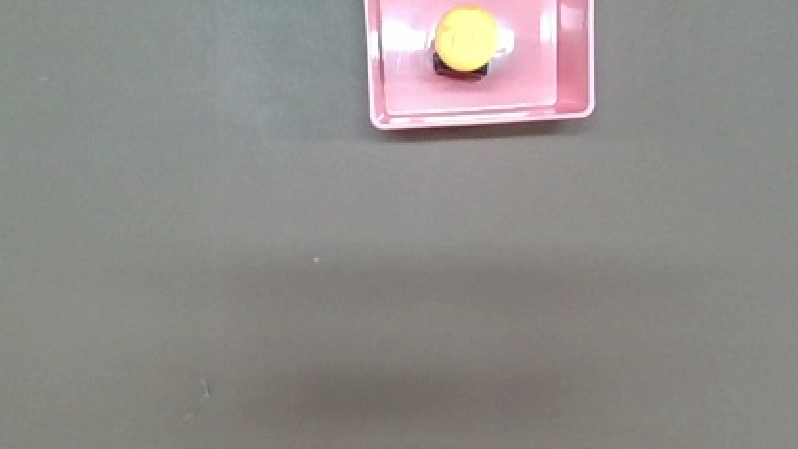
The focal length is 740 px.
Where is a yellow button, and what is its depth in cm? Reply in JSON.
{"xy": [464, 37], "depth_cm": 45.2}
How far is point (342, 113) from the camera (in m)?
0.543
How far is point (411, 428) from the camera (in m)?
0.601
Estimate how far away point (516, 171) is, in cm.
55.2
